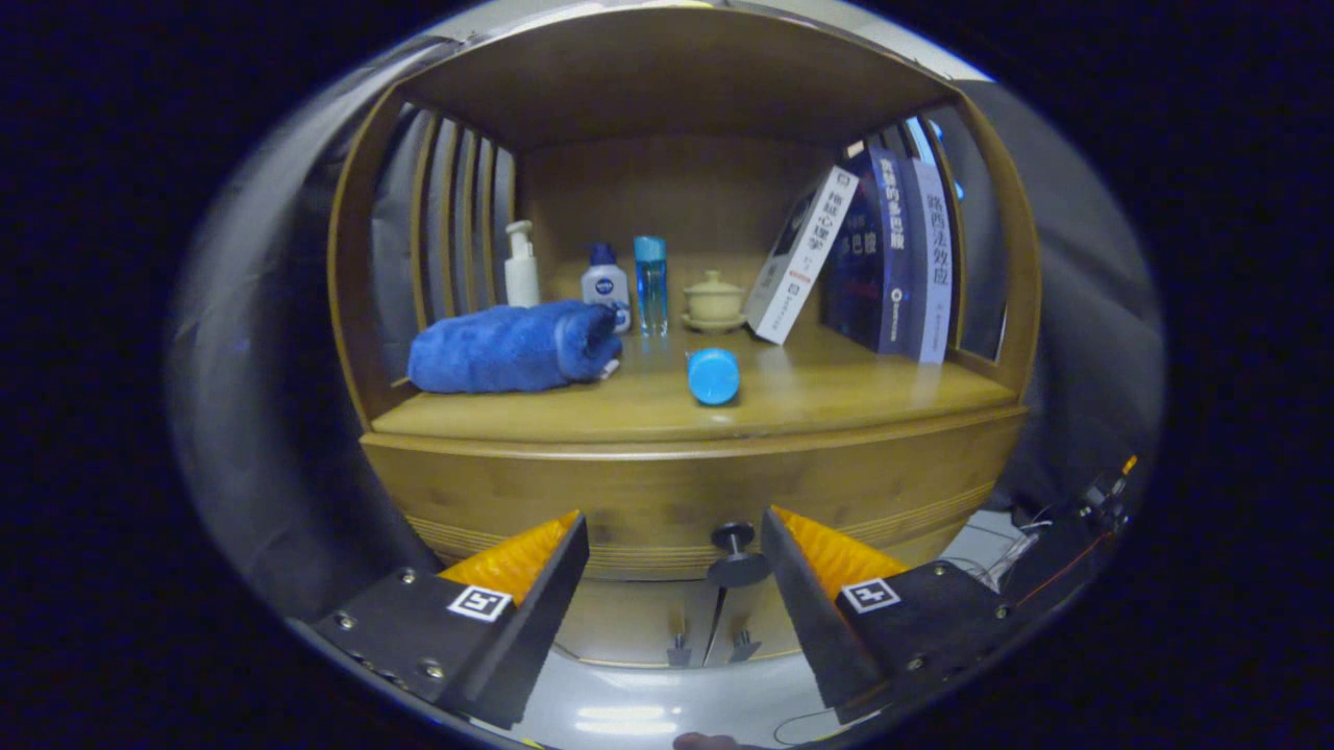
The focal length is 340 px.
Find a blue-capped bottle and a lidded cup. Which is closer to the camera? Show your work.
Blue-capped bottle: pixel (714, 375), depth ≈ 19.6 cm
Lidded cup: pixel (714, 302), depth ≈ 39.2 cm
Comparison: 19.6 < 39.2
Closer: blue-capped bottle
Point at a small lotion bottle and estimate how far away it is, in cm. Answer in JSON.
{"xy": [604, 283], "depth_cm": 40.8}
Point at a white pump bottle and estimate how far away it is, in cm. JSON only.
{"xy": [521, 266], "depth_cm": 36.5}
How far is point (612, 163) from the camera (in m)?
0.40
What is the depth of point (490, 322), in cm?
23.7
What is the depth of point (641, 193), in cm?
42.6
